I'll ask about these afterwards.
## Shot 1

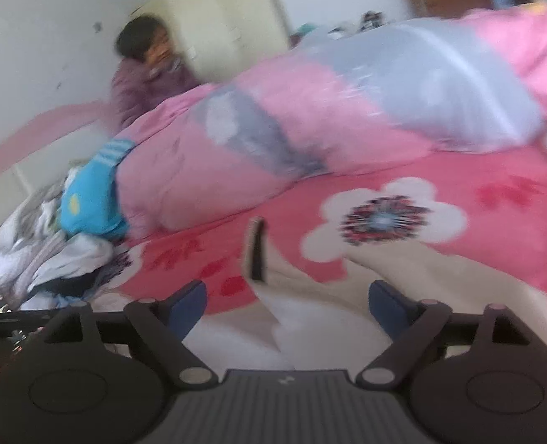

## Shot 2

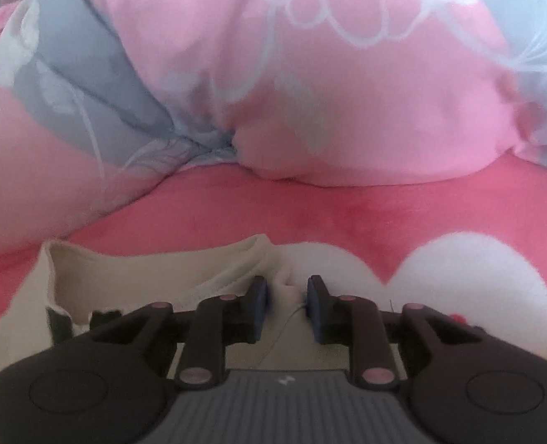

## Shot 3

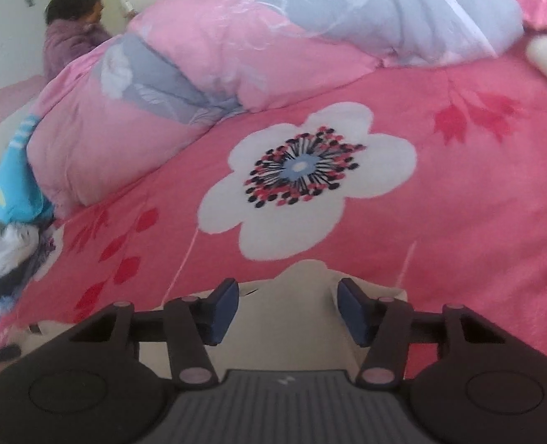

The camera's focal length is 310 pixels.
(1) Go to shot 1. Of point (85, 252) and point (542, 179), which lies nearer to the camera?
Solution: The nearer one is point (542, 179).
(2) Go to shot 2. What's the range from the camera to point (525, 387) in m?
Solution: It's 0.042 m away.
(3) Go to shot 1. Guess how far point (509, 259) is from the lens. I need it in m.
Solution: That's 0.274 m.
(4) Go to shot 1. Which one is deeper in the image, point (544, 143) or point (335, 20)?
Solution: Point (335, 20) is further away.
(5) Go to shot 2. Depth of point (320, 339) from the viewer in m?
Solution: Close to 0.092 m.
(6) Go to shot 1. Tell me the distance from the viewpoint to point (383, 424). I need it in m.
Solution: The camera is 0.044 m from point (383, 424).
